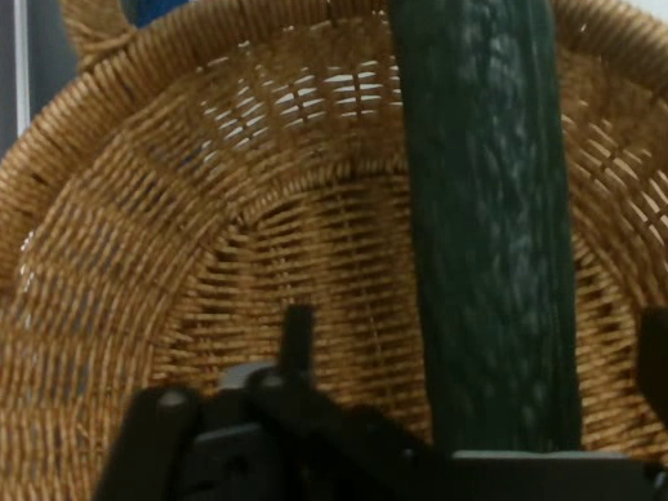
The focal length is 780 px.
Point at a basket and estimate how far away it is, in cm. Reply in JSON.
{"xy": [210, 181], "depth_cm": 29.3}
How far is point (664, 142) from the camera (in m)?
0.23
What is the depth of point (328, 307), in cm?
28.6
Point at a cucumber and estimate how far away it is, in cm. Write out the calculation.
Position in the image: (472, 20)
Endpoints: (411, 172), (563, 155)
Apparent size = √((563 − 411)² + (172 − 155)²) = 153 px
Physical size ≈ 3.6 cm
Distance from the camera = focal length × physical size / apparent size = 780 × 3.6 / 153 = 18.4 cm
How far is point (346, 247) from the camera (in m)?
0.29
